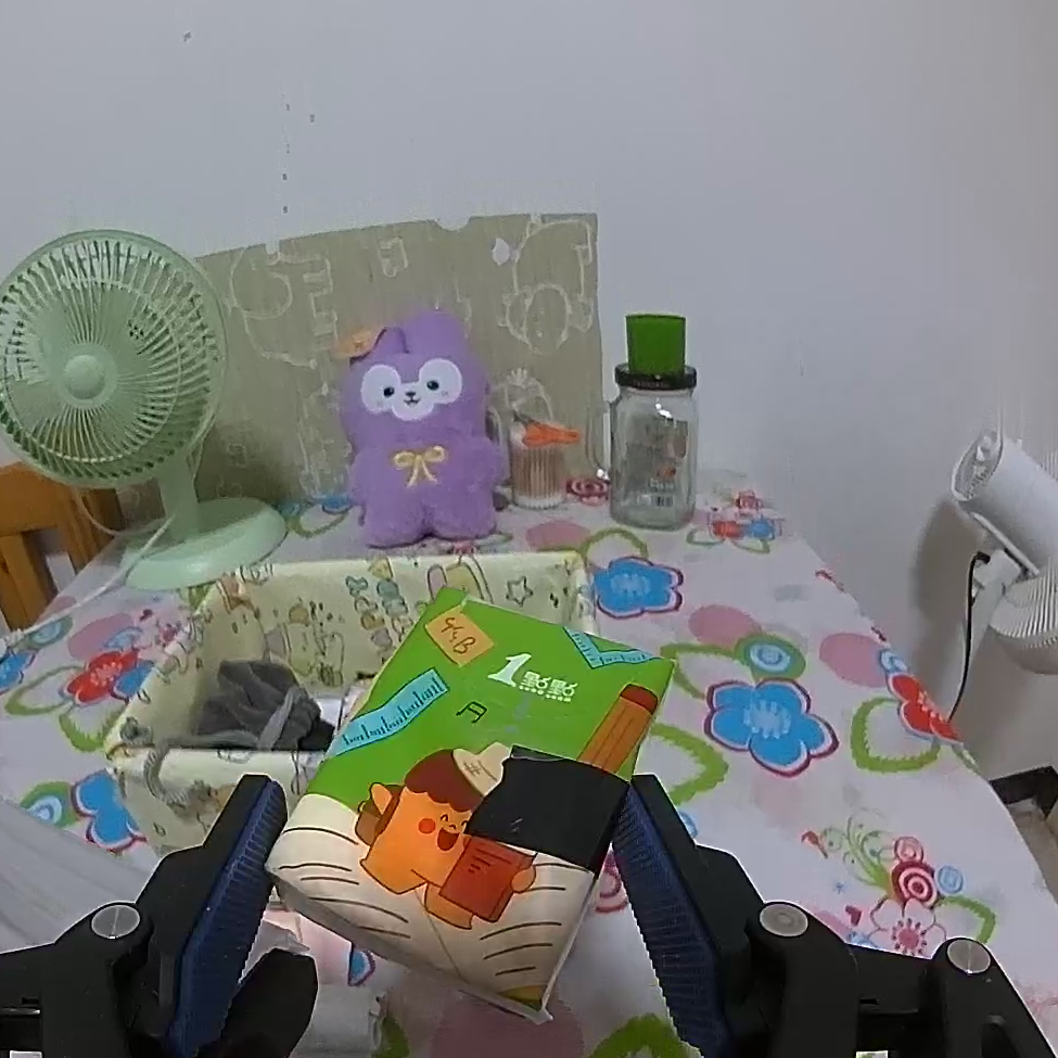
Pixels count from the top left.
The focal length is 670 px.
1. Getting the purple plush to the green fan means moving it which way on screen, right or left?
left
2. Does the purple plush measure less than 10 cm in width?
no
